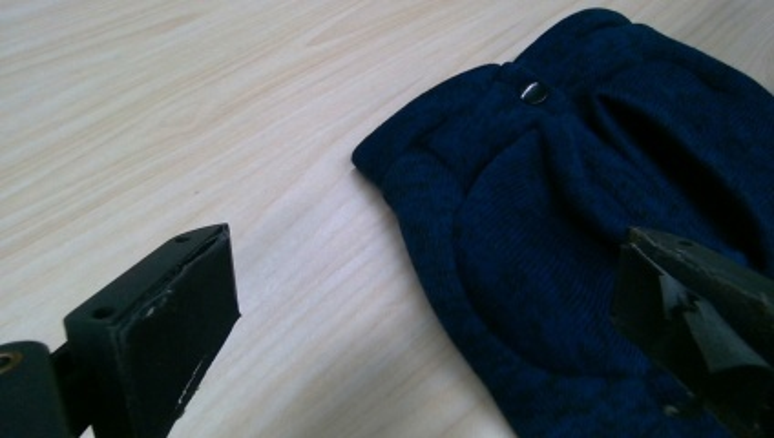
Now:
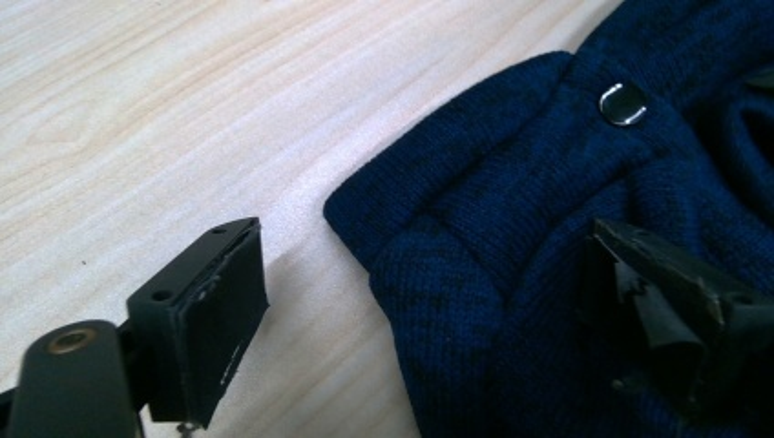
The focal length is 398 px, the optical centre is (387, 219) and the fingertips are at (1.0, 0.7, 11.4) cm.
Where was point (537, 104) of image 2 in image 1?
[480, 90]
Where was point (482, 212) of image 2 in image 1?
[447, 140]
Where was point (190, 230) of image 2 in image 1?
[264, 175]
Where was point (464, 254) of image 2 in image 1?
[437, 162]
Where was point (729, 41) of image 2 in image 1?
[596, 54]
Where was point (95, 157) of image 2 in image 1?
[202, 133]
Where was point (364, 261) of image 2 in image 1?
[378, 180]
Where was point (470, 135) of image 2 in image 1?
[440, 105]
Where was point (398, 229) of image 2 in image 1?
[399, 153]
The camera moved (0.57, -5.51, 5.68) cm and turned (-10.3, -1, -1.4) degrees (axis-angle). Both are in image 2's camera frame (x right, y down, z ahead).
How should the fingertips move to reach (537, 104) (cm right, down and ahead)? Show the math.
Match in image 1: (480, 90)
Lens distortion: small
Corrected for the turn = (480, 90) rotated by (10.3, 1, 1.4) degrees = (499, 7)
Parallax in y = 7 - 104 = -97 px
Pixels from centre = 7 - 219 = -212 px
Depth = (focal length × move down - pixels from centre × move ahead) / parallax = (398 × (-5.51) - (-212) × 5.68) / (-97) = (-2192.98 - (-1204.16)) / (-97) = -988.82 / (-97) = 10.2 cm
Right of the camera = (x - centre x) × depth / focal length = (537 - 387) × 10.2 / 398 = 3.8 cm
Down from the camera = (y - centre y) × depth / focal length = (104 - 219) × 10.2 / 398 = -2.9 cm
Offset = (right, down, depth) - fingertips = (3.8, -2.9, 10.2) - (1.0, 0.7, 11.4) = (2.8, -3.6, -1.2) cm
Is that point where the fingertips would close? no
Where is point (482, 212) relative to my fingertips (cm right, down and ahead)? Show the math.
Match in image 1: (447, 140)
Lens distortion: small
Corrected for the turn = (447, 140) rotated by (10.3, 1, 1.4) degrees = (461, 63)
Parallax in y = 63 - 212 = -149 px
Pixels from centre = 63 - 219 = -156 px
Depth = (focal length × move down - pixels from centre × move ahead) / parallax = (398 × (-5.51) - (-156) × 5.68) / (-149) = (-2192.98 - (-886.08)) / (-149) = -1306.9 / (-149) = 8.8 cm
Right of the camera = (x - centre x) × depth / focal length = (482 - 387) × 8.8 / 398 = 2.1 cm
Down from the camera = (y - centre y) × depth / focal length = (212 - 219) × 8.8 / 398 = -0.2 cm
Offset = (right, down, depth) - fingertips = (2.1, -0.2, 8.8) - (1.0, 0.7, 11.4) = (1.1, -0.9, -2.6) cm
Is that point where the fingertips would close? maybe
